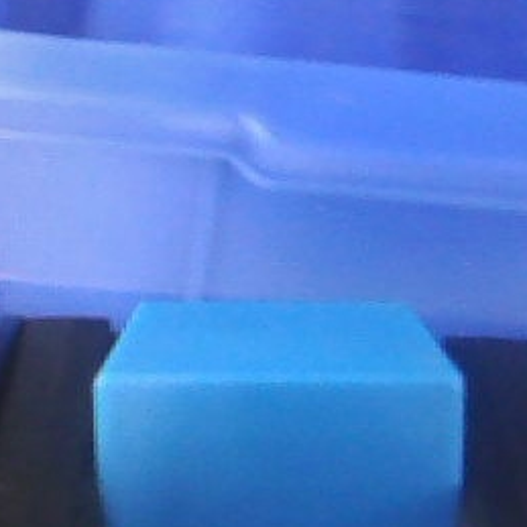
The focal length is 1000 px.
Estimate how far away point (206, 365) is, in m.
0.095
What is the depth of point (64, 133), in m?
0.204
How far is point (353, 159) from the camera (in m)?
0.203
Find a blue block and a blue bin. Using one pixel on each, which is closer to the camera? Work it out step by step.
Blue block: at (281, 438), depth: about 9.3 cm
Blue bin: at (507, 37), depth: about 43.8 cm
Comparison: 9.3 < 43.8
Answer: blue block
